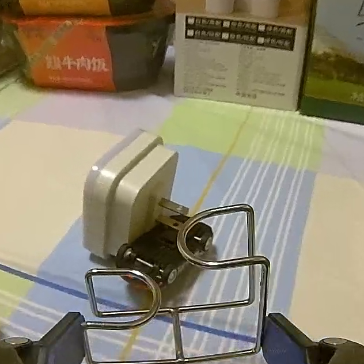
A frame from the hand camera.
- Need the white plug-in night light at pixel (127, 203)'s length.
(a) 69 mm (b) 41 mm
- a
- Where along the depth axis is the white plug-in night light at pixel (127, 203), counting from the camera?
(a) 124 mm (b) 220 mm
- b
